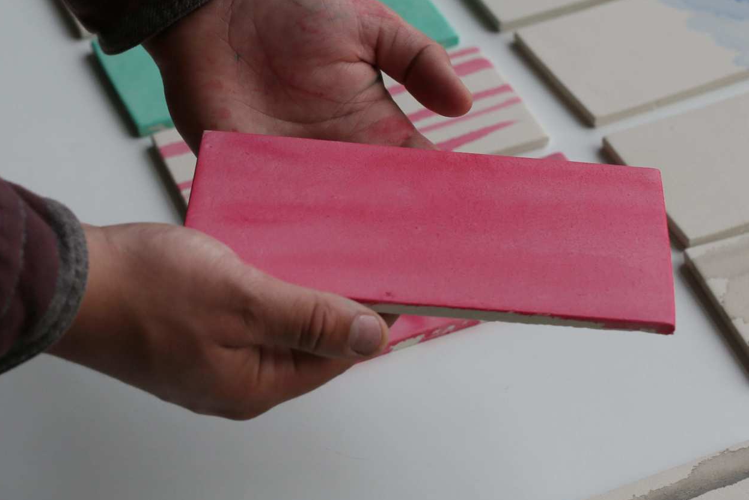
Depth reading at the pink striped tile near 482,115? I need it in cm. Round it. 73 cm
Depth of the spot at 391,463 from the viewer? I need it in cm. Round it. 61 cm
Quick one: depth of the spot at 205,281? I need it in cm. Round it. 54 cm
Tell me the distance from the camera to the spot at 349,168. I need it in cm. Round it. 59 cm
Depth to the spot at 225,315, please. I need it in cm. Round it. 54 cm
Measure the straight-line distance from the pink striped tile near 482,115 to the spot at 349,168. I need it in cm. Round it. 16 cm
